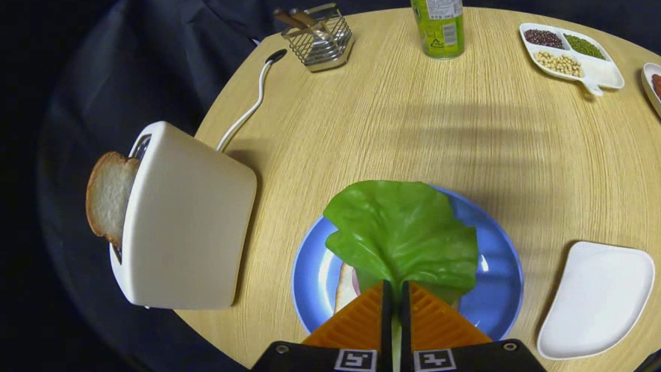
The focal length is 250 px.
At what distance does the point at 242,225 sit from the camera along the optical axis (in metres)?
0.298

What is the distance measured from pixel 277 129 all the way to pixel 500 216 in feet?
1.078

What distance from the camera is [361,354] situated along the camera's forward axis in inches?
2.59

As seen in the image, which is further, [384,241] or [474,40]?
[474,40]

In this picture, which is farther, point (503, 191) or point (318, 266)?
point (318, 266)

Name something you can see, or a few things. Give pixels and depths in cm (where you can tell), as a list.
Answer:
- white tray (598, 311)
- bench (435, 131): 25.0 cm
- blue plate (496, 282): 15.6 cm
- cream toaster (184, 221)
- leafy greens (402, 235): 14.9 cm

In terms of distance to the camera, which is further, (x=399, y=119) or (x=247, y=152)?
(x=247, y=152)

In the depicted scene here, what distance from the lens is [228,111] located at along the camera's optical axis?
46.8 cm

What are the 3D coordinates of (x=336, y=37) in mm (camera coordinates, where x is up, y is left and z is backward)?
(260, 9, -319)

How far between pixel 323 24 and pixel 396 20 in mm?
197

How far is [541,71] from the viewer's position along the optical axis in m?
0.204

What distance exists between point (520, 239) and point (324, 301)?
206 millimetres

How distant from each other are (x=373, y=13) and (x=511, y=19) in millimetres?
293

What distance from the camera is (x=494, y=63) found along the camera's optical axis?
0.797ft

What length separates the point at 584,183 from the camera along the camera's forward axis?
5.83 inches

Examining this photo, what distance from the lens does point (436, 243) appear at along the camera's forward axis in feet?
0.459

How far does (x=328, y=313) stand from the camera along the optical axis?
22.3cm

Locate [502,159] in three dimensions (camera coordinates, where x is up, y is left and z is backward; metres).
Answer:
(0.032, -0.171, -0.203)
